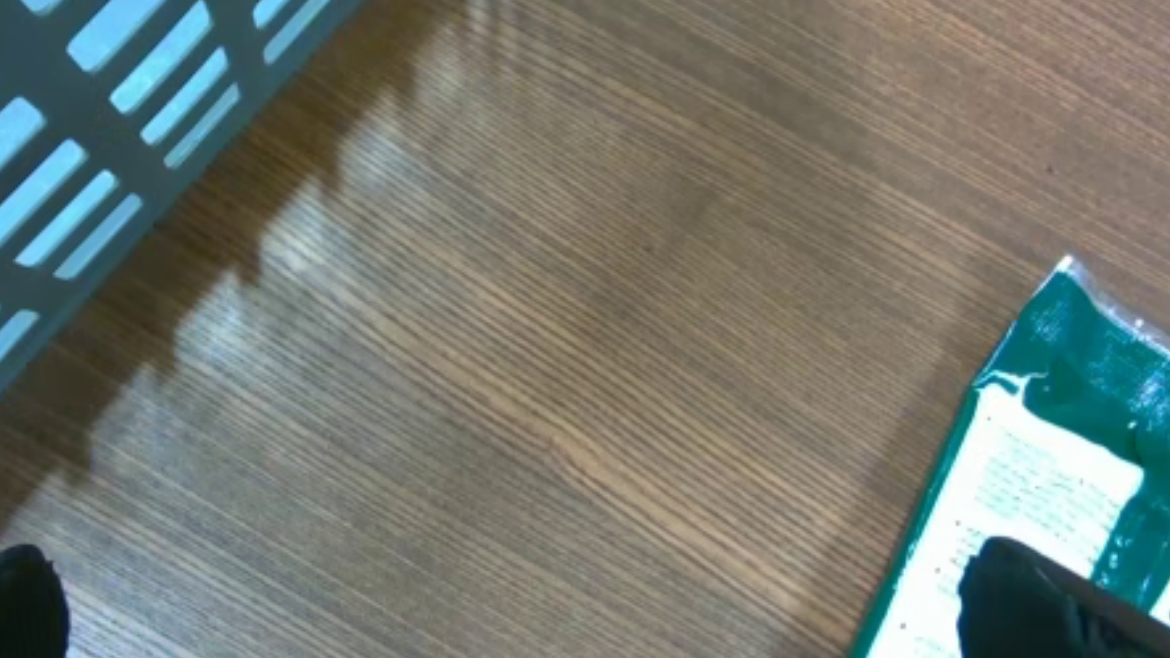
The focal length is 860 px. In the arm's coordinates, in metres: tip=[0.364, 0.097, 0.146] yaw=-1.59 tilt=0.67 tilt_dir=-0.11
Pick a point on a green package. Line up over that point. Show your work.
Green package: pixel (1126, 461)
Going straight down, the gripper lands at: (473, 518)
Offset right in the image ≈ 0.196 m
Offset up in the image ≈ 0.018 m
Image right, in the arm's axes = (cos(yaw), sin(yaw)) = (cos(-1.59), sin(-1.59)) = (-0.019, -1.000)
Image up, in the arm's axes = (-sin(yaw), cos(yaw)) = (1.000, -0.019)
Move = offset right * image right + offset up * image up = 0.196 * (-0.019, -1.000) + 0.018 * (1.000, -0.019) = (0.014, -0.196) m
New position = tip + move = (0.364, 0.097) + (0.014, -0.196) = (0.378, -0.099) m
Distance to move = sqrt(0.014^2 + (-0.196)^2) = 0.196 m
Lined up before moving (within 0.02 m)? 0.196 >= 0.02, so no
